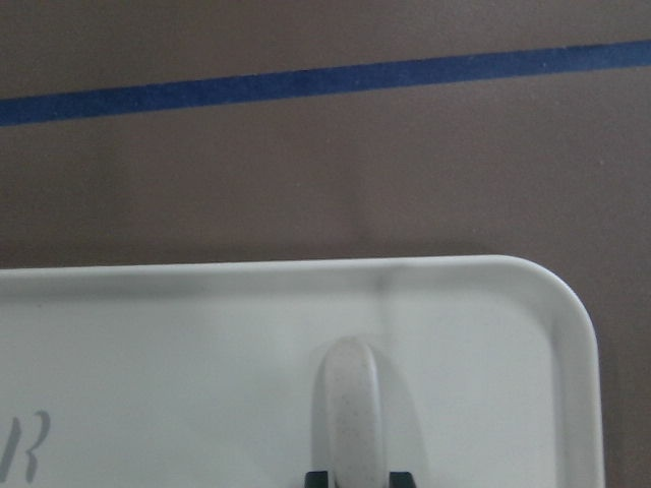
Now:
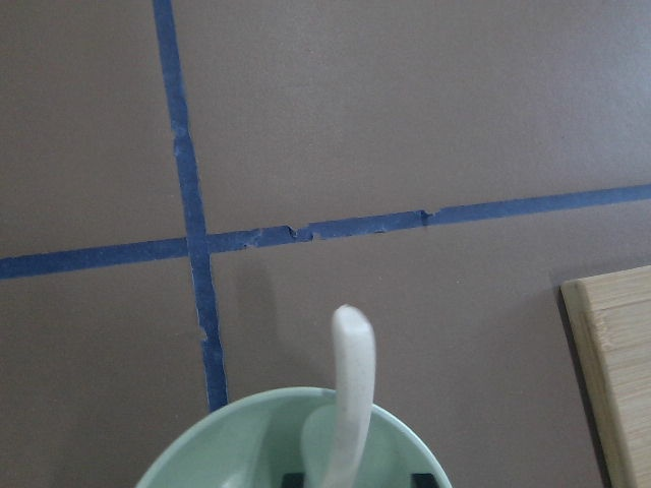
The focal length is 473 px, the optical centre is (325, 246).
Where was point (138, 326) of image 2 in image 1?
out of view
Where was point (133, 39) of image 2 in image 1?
out of view
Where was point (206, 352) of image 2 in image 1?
out of view
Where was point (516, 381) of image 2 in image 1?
out of view
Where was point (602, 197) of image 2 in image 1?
out of view
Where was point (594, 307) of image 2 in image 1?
out of view
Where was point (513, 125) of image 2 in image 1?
out of view
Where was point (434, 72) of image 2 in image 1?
out of view
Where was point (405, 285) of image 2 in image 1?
out of view
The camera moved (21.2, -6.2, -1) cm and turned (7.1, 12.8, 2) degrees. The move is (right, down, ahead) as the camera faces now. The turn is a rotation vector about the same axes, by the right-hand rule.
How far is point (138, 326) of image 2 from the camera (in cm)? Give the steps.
Match in image 1: out of view, so can't triangulate
Estimated depth ~ 22.5 cm
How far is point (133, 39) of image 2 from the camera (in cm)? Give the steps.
Match in image 1: out of view, so can't triangulate
Estimated depth ~ 25.2 cm
